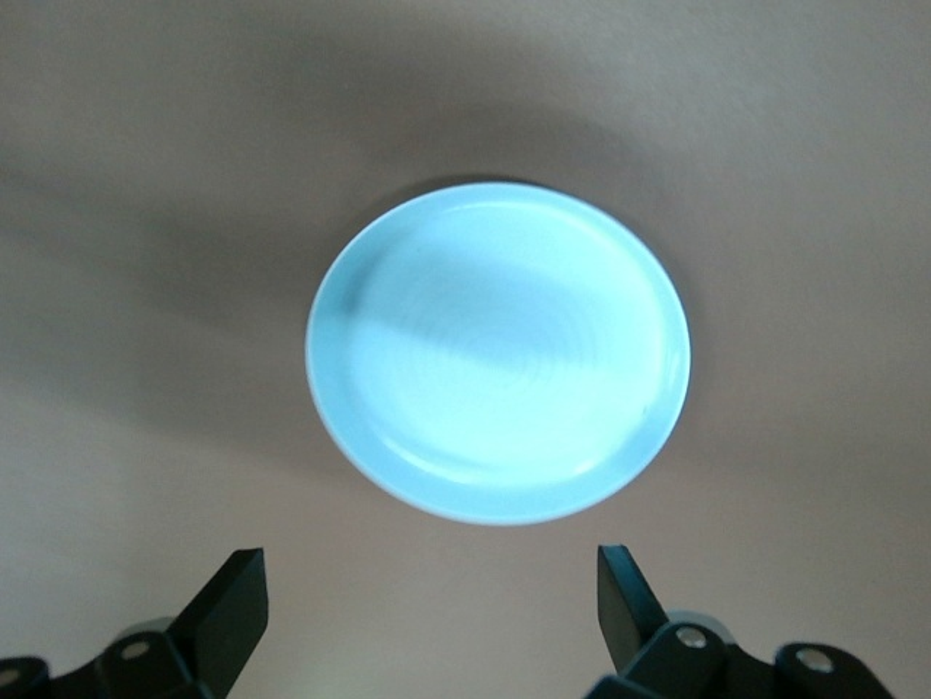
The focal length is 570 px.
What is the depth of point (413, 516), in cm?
34.2
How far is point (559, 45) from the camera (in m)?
0.225
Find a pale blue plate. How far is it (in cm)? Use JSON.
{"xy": [499, 334], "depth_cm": 28.3}
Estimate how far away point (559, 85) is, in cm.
23.1
